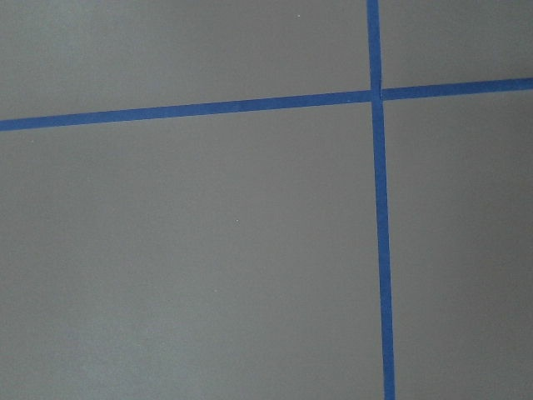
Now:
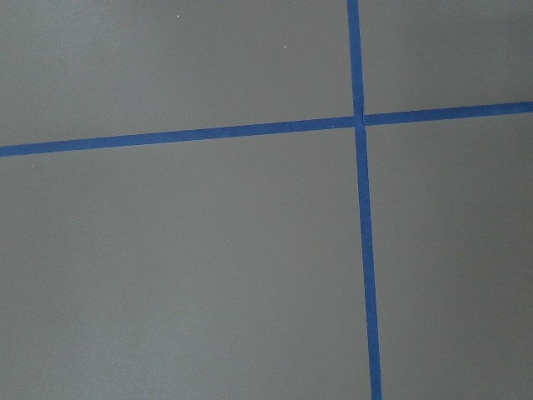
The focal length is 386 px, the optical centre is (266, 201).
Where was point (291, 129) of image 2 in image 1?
[304, 104]
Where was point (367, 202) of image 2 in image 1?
[383, 180]
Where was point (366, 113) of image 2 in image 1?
[383, 87]
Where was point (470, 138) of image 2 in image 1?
[493, 115]
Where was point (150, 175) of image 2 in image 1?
[156, 151]
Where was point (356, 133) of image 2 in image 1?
[373, 109]
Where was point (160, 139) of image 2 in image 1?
[167, 113]
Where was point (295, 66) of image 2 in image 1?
[309, 36]
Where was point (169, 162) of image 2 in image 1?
[176, 137]
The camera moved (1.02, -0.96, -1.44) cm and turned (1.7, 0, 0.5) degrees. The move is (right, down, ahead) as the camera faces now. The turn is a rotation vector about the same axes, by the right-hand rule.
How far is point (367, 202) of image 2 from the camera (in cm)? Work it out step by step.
Same point in image 1: (383, 180)
Lens distortion: small
Without the rotation = (383, 180) rotated by (-1.7, 0, -0.5) degrees = (383, 190)
Shift in x = 383 − 367 = 16 px
Pixels from centre = 383 − 266 = 117 px
Depth = (focal length × move right − pixels from centre × move ahead) ÷ shift = (386 × 1.02 − 117 × (-1.44)) ÷ 16 = (393.72 − (-168.48)) ÷ 16 = 562.2 ÷ 16 = 35.1 cm
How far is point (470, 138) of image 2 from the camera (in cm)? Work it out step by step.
Same point in image 1: (493, 115)
Lens distortion: small
Without the rotation = (493, 115) rotated by (-1.7, 0, -0.5) degrees = (491, 125)
Shift in x = 491 − 470 = 21 px
Pixels from centre = 491 − 266 = 225 px
Depth = (focal length × move right − pixels from centre × move ahead) ÷ shift = (386 × 1.02 − 225 × (-1.44)) ÷ 21 = (393.72 − (-324)) ÷ 21 = 717.72 ÷ 21 = 34.2 cm
